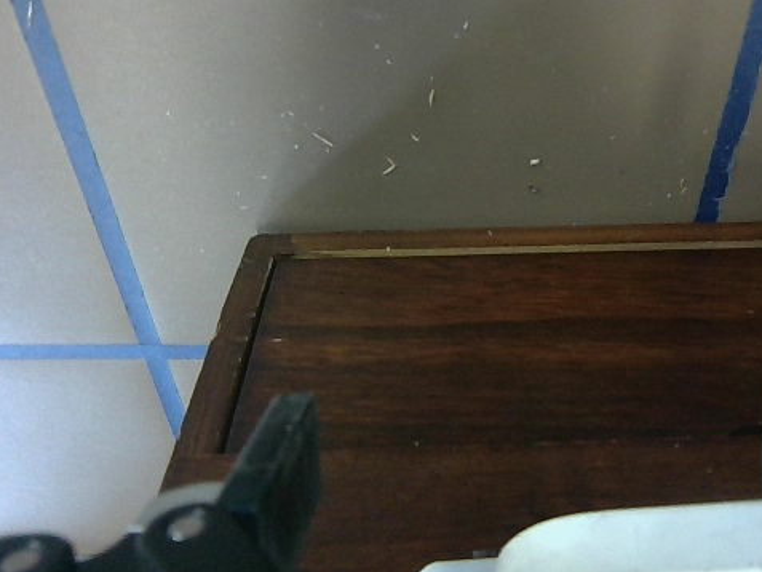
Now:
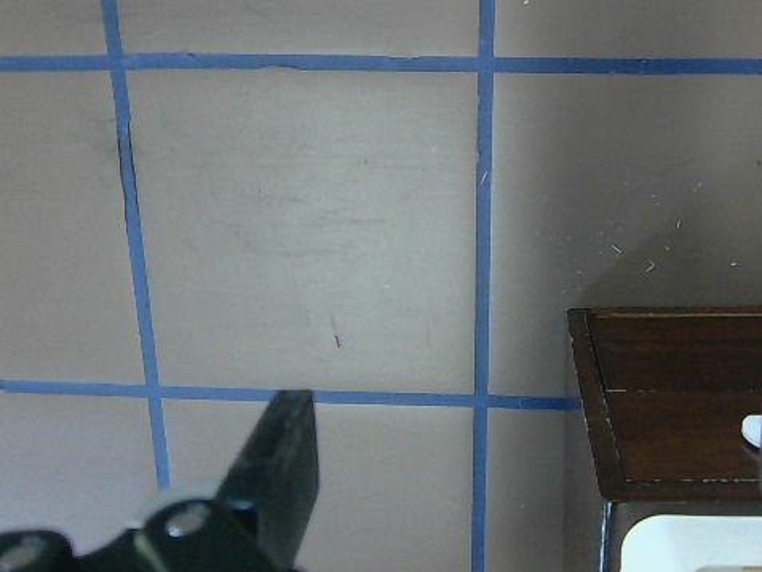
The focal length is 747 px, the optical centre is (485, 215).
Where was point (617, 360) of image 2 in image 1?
[277, 388]
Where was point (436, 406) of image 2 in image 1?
[87, 359]
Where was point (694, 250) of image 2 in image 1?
[463, 139]
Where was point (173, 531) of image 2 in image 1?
on the gripper
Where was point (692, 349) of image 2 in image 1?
[425, 350]
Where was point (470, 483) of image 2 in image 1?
[172, 440]
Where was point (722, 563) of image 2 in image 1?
out of view
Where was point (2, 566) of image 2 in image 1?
on the gripper
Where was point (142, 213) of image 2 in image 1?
out of view
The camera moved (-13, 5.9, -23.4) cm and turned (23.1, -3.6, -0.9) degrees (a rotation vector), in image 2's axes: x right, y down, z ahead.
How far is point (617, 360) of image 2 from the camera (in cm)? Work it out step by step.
Same point in image 1: (277, 388)
Lens distortion: small
Without the rotation = (277, 388) rotated by (-23.1, 3.6, 0.9) degrees = (285, 750)
Disparity in y = 750 − 360 = 390 px
Pixels from centre = 750 − 215 = 535 px
Depth = (focal length × move down − pixels from centre × move ahead) ÷ disparity = (747 × 5.9 − 535 × (-23.4)) ÷ 390 = (4407.3 − (-12519)) ÷ 390 = 16926.3 ÷ 390 = 43.4 cm
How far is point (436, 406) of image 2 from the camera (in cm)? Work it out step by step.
Same point in image 1: (87, 359)
Lens distortion: small
Without the rotation = (87, 359) rotated by (-23.1, 3.6, 0.9) degrees = (77, 699)
Disparity in x = 77 − 436 = -359 px
Pixels from centre = 77 − 485 = -408 px
Depth = (focal length × move right − pixels from centre × move ahead) ÷ disparity = (747 × (-13) − (-408) × (-23.4)) ÷ (-359) = (-9711 − 9547.2) ÷ (-359) = -19258.2 ÷ (-359) = 53.6 cm
